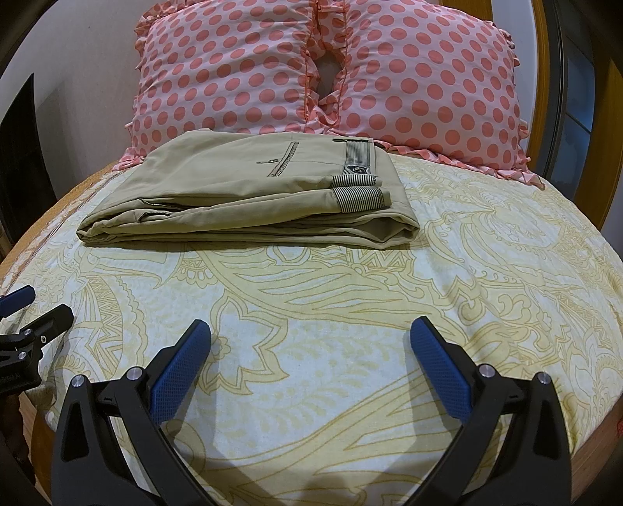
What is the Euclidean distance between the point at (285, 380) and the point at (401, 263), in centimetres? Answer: Around 11.6cm.
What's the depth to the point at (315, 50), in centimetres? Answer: Around 37.2cm.
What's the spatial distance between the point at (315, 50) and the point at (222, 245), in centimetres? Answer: Around 47.4cm.
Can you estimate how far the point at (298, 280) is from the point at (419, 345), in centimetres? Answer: Around 8.4cm.
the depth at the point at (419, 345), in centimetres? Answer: Around 10.0cm.
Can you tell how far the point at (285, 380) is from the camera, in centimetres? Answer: Around 10.1cm.
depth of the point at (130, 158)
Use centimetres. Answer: Around 44.9cm.
